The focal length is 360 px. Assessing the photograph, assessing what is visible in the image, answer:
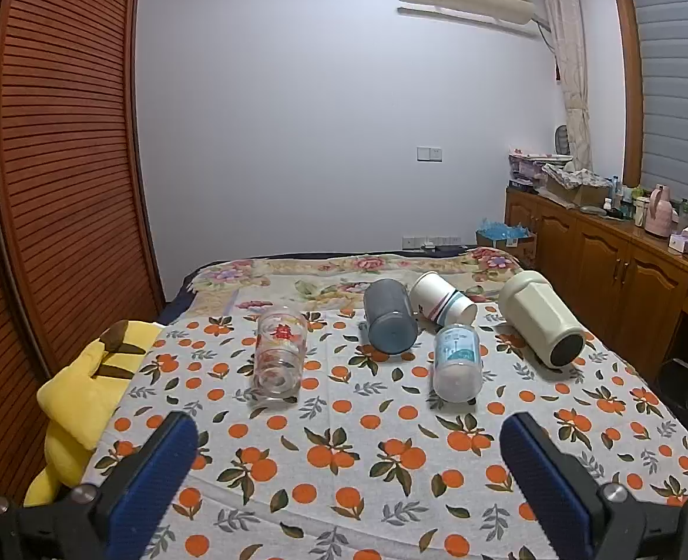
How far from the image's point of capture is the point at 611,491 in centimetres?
5.7

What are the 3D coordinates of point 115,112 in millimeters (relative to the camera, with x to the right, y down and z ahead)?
(-784, -598, 966)

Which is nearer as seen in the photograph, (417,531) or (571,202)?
(417,531)

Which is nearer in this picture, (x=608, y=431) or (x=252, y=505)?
(x=252, y=505)

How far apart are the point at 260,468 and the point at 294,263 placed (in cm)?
126.7

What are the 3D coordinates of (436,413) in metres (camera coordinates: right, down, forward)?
(0.099, 0.141, 0.358)

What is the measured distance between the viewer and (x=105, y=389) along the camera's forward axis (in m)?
0.511

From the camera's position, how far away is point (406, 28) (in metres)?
1.888

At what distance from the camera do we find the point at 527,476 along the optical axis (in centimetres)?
8.3

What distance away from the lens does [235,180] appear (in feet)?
7.113

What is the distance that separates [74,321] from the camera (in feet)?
2.447

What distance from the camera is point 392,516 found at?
24.5cm

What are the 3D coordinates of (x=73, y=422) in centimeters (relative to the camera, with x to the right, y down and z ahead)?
(-43.2, 21.3, 41.9)

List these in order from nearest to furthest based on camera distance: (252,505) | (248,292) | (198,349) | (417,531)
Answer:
(417,531), (252,505), (198,349), (248,292)

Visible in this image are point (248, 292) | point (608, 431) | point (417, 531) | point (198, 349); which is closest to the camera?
point (417, 531)

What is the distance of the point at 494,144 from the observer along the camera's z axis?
223.8 cm

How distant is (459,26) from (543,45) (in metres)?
0.694

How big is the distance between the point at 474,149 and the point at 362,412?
232.0 centimetres

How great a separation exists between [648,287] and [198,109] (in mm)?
2594

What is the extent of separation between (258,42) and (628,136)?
2271mm

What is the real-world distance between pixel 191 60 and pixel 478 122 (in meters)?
1.912

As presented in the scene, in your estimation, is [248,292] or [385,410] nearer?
[385,410]

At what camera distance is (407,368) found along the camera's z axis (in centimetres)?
43.4
